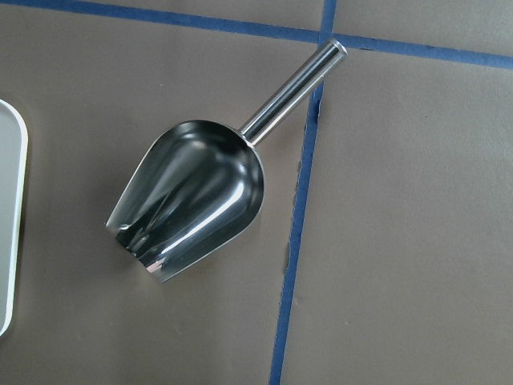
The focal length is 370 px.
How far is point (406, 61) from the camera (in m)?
0.31
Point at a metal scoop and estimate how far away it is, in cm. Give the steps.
Location: (191, 192)
Endpoints: (131, 253), (340, 44)
Apparent size = sqrt((340 - 131)^2 + (253 - 44)^2) = 296 px
True size: about 23.8 cm
Distance = focal length * true size / apparent size = 370 * 23.8 / 296 = 29.8 cm
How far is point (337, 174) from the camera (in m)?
0.32
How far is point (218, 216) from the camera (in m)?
0.30
